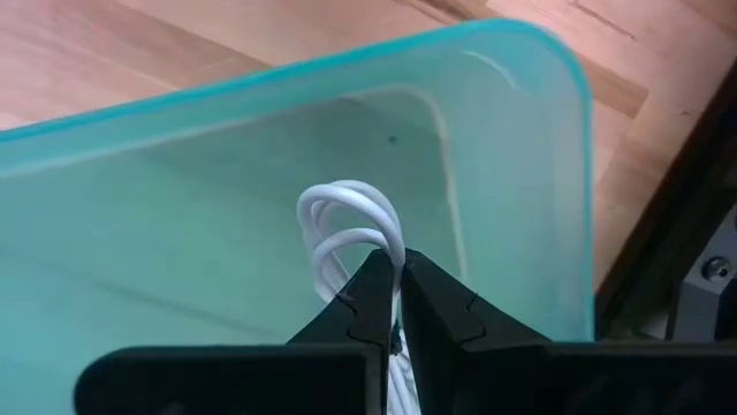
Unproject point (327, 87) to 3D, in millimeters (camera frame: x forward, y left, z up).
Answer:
(124, 13, 39)

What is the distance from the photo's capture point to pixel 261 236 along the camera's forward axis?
0.136 meters

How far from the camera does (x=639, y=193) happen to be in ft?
0.485

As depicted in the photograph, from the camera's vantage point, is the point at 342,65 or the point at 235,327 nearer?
the point at 342,65

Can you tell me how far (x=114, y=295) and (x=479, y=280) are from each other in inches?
5.46

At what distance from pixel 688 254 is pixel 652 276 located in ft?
0.045

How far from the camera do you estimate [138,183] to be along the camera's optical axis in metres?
0.126

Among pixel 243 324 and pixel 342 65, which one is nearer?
pixel 342 65

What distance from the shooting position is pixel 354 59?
0.122 metres

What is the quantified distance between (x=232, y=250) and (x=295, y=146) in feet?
0.147

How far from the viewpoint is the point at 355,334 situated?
0.200 ft

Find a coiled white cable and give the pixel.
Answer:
[346,225]

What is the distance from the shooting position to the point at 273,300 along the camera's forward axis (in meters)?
0.144

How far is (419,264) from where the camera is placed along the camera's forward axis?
0.307 ft

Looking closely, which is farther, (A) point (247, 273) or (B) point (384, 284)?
(A) point (247, 273)

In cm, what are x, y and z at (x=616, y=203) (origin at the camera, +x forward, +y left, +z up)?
(14.8, -9.9, 0.0)

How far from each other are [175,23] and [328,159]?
0.205ft

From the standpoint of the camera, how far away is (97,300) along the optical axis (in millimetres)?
137
